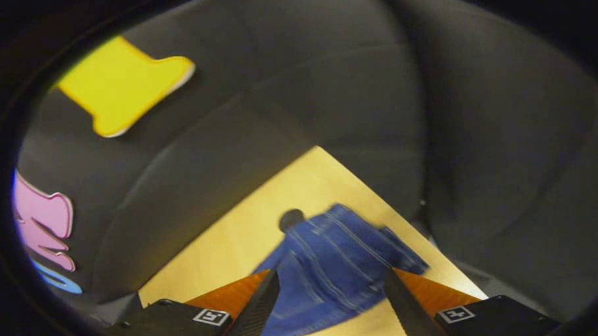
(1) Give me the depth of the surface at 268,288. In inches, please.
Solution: Roughly 4.2 in.
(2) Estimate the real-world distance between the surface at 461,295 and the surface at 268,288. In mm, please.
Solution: That's roughly 125 mm.
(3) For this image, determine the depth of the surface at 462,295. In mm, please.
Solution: Roughly 58 mm from the viewpoint.
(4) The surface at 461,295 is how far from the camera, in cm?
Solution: Looks like 5.9 cm.
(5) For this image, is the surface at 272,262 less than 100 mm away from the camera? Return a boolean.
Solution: False
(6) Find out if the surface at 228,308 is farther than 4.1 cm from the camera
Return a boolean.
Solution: True
